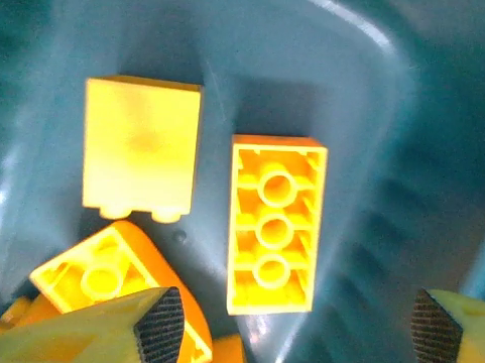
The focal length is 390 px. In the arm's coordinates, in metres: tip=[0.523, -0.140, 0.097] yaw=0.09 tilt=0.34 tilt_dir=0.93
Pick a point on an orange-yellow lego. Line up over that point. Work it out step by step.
Orange-yellow lego: at (277, 170)
Spot straight below the gripper: (266, 230)
Offset right in the image ≈ 0.004 m
Offset up in the image ≈ 0.022 m
Image right, in the arm's axes = (cos(yaw), sin(yaw)) = (cos(0.09), sin(0.09)) = (0.996, 0.090)
Image up, in the arm's axes = (-sin(yaw), cos(yaw)) = (-0.090, 0.996)
Move = offset right × image right + offset up × image up = 0.004 × (0.996, 0.090) + 0.022 × (-0.090, 0.996) = (0.002, 0.022) m
New position = tip + move = (0.523, -0.140) + (0.002, 0.022) = (0.525, -0.118) m
Length of the move = √(0.002² + 0.022²) = 0.022 m
Lined up before moving (within 0.02 m)? 0.022 ≥ 0.02, so no
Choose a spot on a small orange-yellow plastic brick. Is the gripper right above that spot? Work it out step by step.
Small orange-yellow plastic brick: at (116, 263)
Spot straight below the gripper: (266, 230)
Offset right in the image ≈ -0.053 m
Offset up in the image ≈ -0.009 m
Image right, in the arm's axes = (cos(yaw), sin(yaw)) = (cos(0.09), sin(0.09)) = (0.996, 0.090)
Image up, in the arm's axes = (-sin(yaw), cos(yaw)) = (-0.090, 0.996)
Move = offset right × image right + offset up × image up = -0.053 × (0.996, 0.090) + (-0.009) × (-0.090, 0.996) = (-0.052, -0.014) m
New position = tip + move = (0.523, -0.140) + (-0.052, -0.014) = (0.471, -0.154) m
Length of the move = √((-0.052)² + (-0.014)²) = 0.054 m
Lined up (within 0.02 m)? 0.054 ≥ 0.02, so no
